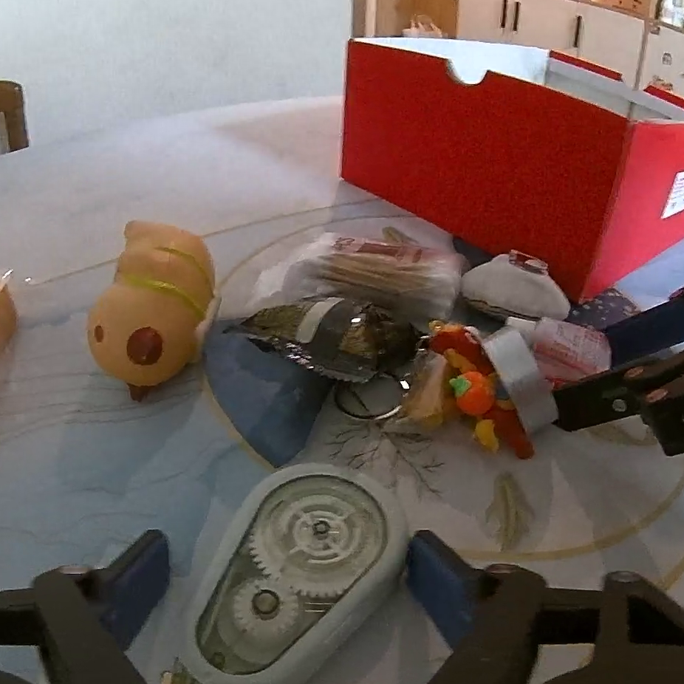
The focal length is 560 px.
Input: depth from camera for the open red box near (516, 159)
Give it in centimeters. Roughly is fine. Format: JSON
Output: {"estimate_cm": 26}
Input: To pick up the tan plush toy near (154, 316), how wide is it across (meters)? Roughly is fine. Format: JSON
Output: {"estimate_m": 0.04}
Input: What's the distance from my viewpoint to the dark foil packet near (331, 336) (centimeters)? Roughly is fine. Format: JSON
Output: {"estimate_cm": 19}
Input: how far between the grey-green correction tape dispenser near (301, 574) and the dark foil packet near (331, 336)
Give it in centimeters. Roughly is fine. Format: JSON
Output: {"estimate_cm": 8}
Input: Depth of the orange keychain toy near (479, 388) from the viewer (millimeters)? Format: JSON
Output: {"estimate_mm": 185}
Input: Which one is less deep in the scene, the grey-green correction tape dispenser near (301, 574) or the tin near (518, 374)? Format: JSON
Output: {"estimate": "grey-green correction tape dispenser"}
